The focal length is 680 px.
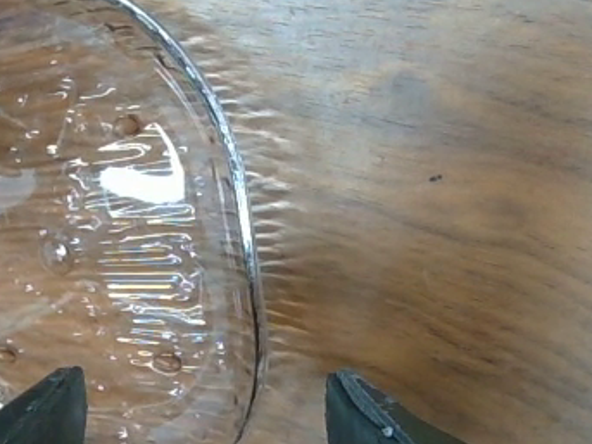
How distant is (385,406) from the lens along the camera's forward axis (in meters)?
0.116

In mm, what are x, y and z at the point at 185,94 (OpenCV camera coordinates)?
(-28, -31, 170)

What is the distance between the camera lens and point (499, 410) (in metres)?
0.161

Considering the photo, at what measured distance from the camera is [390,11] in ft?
0.494

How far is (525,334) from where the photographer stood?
156mm

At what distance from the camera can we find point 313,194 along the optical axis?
165 millimetres

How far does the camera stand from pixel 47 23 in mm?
177

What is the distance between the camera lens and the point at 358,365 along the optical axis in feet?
0.560

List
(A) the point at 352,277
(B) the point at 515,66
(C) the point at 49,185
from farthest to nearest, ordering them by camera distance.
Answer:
(C) the point at 49,185 > (A) the point at 352,277 > (B) the point at 515,66

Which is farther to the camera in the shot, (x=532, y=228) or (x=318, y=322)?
(x=318, y=322)

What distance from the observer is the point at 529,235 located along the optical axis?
0.151m

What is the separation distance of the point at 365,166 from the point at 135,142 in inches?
2.37

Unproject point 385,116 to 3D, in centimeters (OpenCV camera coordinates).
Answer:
(1.9, -2.3, 15.5)

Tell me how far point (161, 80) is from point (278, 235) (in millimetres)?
49

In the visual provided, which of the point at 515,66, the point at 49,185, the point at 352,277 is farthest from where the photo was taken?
the point at 49,185

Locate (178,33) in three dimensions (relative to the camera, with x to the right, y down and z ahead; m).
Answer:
(-0.029, -0.045, 0.167)

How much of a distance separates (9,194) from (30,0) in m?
0.054

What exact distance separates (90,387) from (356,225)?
99 millimetres

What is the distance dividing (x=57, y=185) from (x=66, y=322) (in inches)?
1.65

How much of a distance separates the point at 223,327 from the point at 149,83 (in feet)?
0.216

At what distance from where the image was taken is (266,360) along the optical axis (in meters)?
0.179

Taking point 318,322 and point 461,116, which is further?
point 318,322

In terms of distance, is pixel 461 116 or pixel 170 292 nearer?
pixel 461 116
